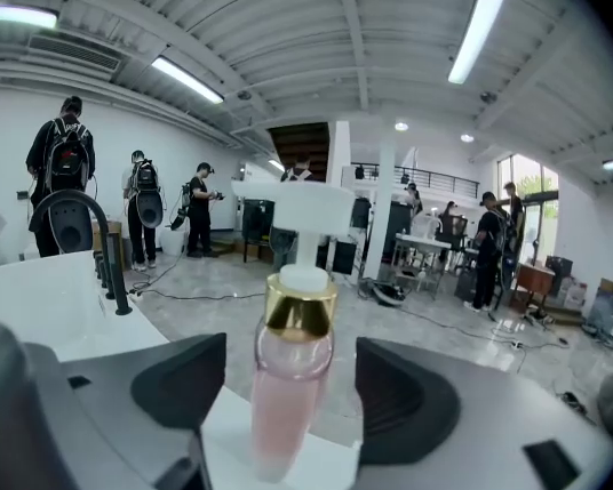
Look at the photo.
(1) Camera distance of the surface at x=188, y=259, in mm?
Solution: ~2517mm.
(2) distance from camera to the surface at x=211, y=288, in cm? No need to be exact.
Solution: ~173cm.
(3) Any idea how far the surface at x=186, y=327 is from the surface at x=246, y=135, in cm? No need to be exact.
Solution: ~398cm.
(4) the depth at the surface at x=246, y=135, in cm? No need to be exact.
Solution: ~342cm.
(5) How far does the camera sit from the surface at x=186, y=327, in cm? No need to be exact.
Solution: ~105cm.
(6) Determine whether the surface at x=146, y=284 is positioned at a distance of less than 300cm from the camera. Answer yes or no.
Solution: Yes.
